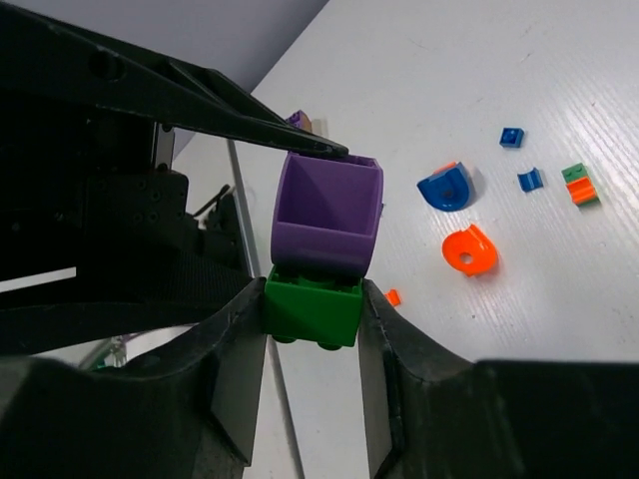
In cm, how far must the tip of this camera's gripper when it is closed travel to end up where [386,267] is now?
30.0

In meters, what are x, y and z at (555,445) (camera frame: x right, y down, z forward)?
(0.017, 0.016, 0.029)

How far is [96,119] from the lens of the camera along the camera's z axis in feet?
0.48

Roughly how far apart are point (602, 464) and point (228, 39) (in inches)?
28.44

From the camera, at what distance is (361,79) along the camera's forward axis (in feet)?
1.66

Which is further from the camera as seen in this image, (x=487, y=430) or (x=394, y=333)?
(x=394, y=333)

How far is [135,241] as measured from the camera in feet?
0.56

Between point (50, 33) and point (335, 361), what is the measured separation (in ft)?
1.41

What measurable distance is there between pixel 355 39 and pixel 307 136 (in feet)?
1.49

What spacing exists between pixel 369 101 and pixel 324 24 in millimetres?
176

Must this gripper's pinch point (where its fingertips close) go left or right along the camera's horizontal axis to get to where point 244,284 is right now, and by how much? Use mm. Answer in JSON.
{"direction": "left", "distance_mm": 32}

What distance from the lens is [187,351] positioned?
7.8cm

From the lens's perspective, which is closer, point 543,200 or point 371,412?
point 371,412

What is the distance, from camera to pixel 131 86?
11.5 centimetres

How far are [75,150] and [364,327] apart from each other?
11.7 centimetres

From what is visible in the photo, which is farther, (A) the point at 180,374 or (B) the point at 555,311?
(B) the point at 555,311

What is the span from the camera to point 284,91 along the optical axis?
2.034 feet

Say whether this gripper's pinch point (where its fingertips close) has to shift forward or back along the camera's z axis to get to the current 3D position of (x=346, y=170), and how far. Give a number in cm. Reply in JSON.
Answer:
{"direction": "back", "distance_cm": 2.6}

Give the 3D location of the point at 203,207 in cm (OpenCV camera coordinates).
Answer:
(-22.7, -5.5, 71.5)

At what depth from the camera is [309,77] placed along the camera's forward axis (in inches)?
22.91

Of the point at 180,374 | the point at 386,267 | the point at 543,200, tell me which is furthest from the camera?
the point at 386,267

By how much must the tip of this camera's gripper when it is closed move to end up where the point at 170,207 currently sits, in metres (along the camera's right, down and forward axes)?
(-0.068, -0.033, 0.033)

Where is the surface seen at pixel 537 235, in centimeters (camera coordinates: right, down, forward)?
(18.2, -0.2, 33.6)

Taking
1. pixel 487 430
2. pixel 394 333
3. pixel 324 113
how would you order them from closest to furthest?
pixel 487 430 < pixel 394 333 < pixel 324 113

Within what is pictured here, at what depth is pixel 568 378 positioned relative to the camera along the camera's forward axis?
3.2 cm

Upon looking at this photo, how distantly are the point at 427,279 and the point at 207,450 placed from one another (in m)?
0.35

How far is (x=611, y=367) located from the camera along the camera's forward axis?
33 millimetres
